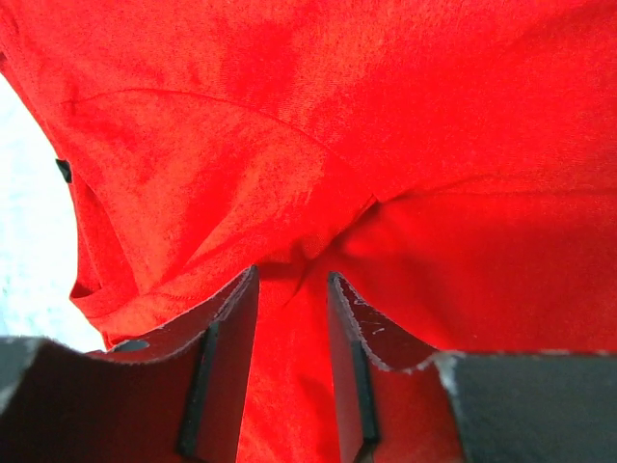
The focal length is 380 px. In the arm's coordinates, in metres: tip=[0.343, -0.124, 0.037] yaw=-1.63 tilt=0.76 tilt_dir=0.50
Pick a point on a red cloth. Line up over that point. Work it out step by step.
Red cloth: pixel (418, 149)
Where the gripper would land: (313, 264)
Offset right in the picture ~ 0.042 m
Offset up in the picture ~ 0.052 m
Picture right, in the arm's axes = (cos(yaw), sin(yaw)) = (cos(-1.63), sin(-1.63)) = (-0.059, -0.998)
Picture up, in the arm's axes = (-sin(yaw), cos(yaw)) = (0.998, -0.059)
Move = offset right * picture right + offset up * picture up = 0.042 * (-0.059, -0.998) + 0.052 * (0.998, -0.059) = (0.049, -0.045) m
Target = tip + move = (0.343, -0.124) + (0.049, -0.045) = (0.392, -0.169) m
Distance to move = sqrt(0.049**2 + (-0.045)**2) = 0.067 m
Already lined up (within 0.02 m)? 0.067 >= 0.02, so no
